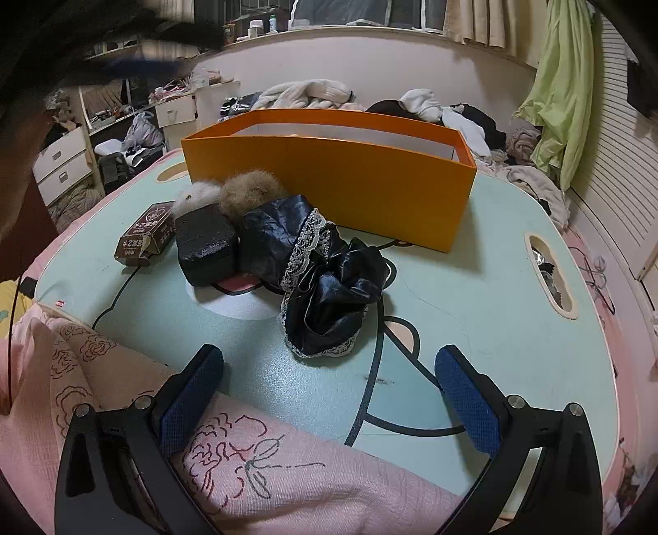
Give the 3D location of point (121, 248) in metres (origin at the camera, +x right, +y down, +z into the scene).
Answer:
(-0.161, -0.021, 0.148)

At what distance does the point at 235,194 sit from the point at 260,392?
0.354ft

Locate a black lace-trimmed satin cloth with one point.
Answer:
(325, 280)

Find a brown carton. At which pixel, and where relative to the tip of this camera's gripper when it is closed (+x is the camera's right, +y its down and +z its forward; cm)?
(146, 237), offset (-13.6, -6.5, 2.2)

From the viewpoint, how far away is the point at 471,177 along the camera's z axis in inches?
4.65

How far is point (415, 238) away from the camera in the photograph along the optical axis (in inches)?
6.44

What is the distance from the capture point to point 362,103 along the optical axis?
110.8 cm

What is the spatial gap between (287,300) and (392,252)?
0.082 metres

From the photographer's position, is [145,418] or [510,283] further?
[510,283]

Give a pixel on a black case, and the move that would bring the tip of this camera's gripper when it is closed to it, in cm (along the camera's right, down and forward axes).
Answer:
[206,249], offset (-6.6, -5.0, -0.6)

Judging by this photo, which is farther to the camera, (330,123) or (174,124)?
(174,124)

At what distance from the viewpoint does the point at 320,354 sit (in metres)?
0.107

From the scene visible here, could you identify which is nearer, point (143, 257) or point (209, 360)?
point (209, 360)

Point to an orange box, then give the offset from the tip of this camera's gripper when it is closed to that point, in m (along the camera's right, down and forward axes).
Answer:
(329, 173), offset (0.000, -0.102, 0.024)

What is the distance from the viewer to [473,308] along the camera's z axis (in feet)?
0.414

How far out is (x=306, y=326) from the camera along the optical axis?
10.1 centimetres

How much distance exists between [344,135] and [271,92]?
3.706 ft

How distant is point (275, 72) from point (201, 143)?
4.785ft

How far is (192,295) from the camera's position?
13.4 cm

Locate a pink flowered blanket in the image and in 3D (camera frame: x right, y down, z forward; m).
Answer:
(226, 453), at (-0.036, 0.064, 0.069)

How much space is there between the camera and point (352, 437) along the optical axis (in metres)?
0.083

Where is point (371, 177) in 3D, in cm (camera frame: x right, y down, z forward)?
(2.7, -6.0, 14.5)

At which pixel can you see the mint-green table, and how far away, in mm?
[494,288], 136 mm
